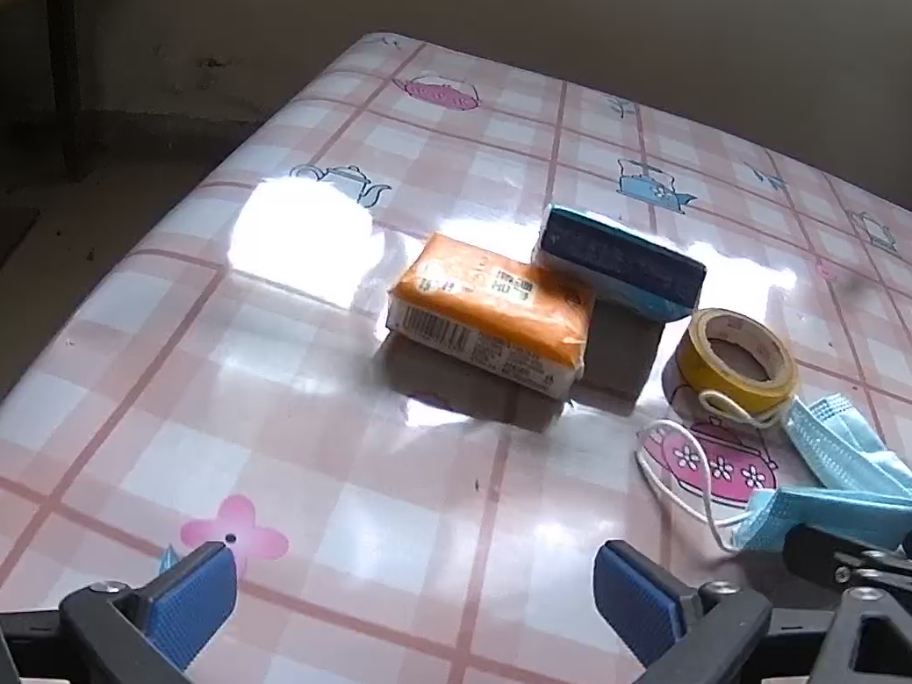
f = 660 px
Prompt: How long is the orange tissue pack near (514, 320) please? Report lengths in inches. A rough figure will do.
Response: 3 in

